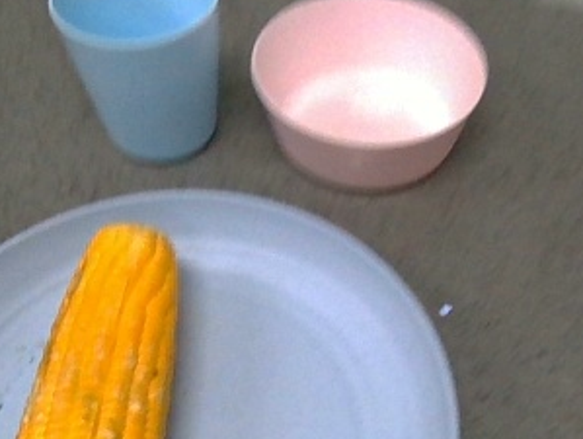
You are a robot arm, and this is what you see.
the spot at pixel column 38, row 276 z-depth ... 13.9 inches.
the spot at pixel column 180, row 65 depth (from camera) ... 14.7 inches.
the spot at pixel column 227, row 166 distance from viewpoint ... 16.7 inches.
the spot at pixel column 314, row 381 depth ... 12.9 inches.
